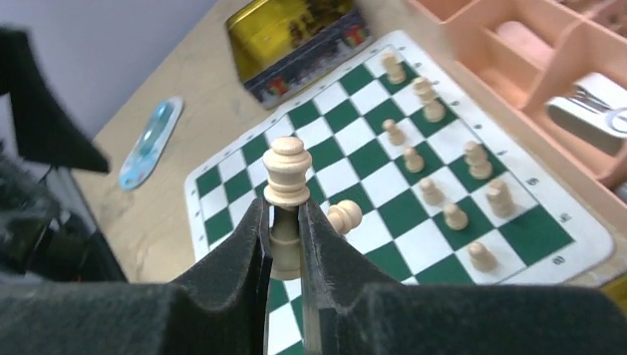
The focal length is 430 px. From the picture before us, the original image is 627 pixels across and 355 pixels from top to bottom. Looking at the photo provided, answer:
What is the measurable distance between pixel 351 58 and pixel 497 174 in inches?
9.50

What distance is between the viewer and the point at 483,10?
36.2 cm

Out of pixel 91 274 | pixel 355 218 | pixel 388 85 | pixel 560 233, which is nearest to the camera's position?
pixel 355 218

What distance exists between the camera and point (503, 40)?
0.354 m

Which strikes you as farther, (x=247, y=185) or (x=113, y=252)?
(x=113, y=252)

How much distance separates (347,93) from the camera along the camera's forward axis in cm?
50.2

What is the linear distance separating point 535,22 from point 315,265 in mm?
352

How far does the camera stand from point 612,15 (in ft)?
1.002

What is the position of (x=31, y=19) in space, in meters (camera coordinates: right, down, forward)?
(-0.455, -0.254, 0.659)

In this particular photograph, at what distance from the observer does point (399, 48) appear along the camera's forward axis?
498 millimetres

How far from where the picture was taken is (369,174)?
0.429 meters

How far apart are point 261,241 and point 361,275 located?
0.029 meters

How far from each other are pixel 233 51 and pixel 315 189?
254mm

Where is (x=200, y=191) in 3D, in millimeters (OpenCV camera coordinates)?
(-143, 18, 542)

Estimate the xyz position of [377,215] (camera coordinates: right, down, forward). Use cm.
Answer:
(5.7, 3.5, 40.1)

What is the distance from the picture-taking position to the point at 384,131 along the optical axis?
0.447 metres

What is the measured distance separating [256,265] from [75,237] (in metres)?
0.579

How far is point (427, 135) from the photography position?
419 millimetres

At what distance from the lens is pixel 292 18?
24.64 inches

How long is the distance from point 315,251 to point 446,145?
1.098ft

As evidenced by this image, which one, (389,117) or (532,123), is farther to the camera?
(389,117)

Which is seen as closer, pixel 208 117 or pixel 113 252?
pixel 113 252

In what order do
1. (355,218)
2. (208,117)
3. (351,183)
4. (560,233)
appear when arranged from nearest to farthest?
1. (355,218)
2. (560,233)
3. (351,183)
4. (208,117)
